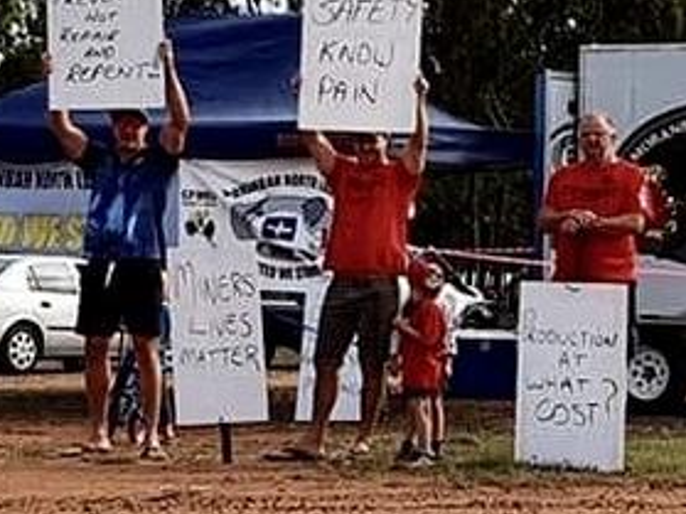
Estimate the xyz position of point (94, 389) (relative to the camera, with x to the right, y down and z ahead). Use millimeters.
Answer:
(-1225, 655, 12984)

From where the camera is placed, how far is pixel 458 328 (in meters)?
19.4

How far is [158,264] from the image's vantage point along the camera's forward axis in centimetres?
1271

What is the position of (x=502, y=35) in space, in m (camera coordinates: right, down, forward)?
(2.43, -3.36, 40.04)

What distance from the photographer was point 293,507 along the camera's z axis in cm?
1046

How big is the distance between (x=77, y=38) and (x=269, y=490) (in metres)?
2.76

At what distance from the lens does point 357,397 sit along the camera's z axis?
14659mm

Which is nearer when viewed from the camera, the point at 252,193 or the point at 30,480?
the point at 30,480

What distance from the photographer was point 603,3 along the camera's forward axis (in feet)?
133

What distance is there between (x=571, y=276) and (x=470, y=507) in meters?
2.38

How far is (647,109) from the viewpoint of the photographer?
18771 mm

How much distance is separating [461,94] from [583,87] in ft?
70.2

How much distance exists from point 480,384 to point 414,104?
6.09 metres

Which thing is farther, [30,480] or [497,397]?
[497,397]

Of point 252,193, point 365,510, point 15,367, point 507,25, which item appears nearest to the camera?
point 365,510

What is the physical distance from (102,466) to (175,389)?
2.01 ft

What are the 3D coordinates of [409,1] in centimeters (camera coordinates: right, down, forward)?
(31, -121, 1247)

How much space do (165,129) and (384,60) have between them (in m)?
1.11

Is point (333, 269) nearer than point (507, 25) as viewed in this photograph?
Yes

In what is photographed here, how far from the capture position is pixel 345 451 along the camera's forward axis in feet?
44.4

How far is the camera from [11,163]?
1834cm

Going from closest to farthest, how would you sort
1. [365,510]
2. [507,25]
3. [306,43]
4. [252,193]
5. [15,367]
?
1. [365,510]
2. [306,43]
3. [252,193]
4. [15,367]
5. [507,25]

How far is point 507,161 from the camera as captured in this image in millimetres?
18478
